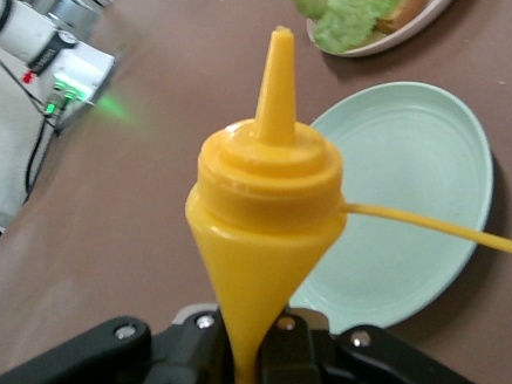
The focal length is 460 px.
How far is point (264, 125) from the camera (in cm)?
11.0
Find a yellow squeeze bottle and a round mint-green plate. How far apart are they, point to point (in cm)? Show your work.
Yellow squeeze bottle: pixel (265, 213), depth ≈ 10.3 cm
Round mint-green plate: pixel (411, 143), depth ≈ 35.1 cm
Gap in the image plane ≈ 9.8 cm
Depth gap = 35.1 - 10.3 = 24.8 cm
Distance = √(gap in the image plane² + depth gap²) = √(9.8² + 24.8²) = 26.7 cm
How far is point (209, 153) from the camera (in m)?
0.111
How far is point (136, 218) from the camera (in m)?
0.597
